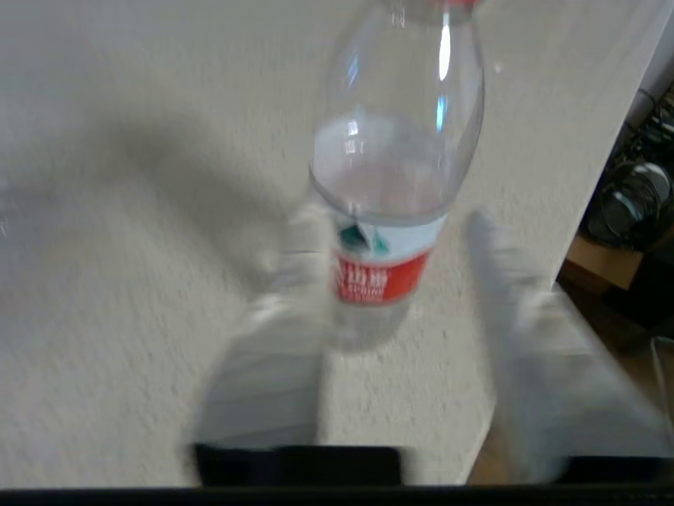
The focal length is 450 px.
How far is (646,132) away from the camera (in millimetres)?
1176

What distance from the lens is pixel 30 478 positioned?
0.197 metres

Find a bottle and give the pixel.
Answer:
(395,176)

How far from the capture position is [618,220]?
1099 millimetres

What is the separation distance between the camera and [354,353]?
0.251m

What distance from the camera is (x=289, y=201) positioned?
31.7 centimetres

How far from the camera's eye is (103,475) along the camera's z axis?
20.3cm

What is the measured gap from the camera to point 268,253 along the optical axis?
287 millimetres

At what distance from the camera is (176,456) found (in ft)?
0.699
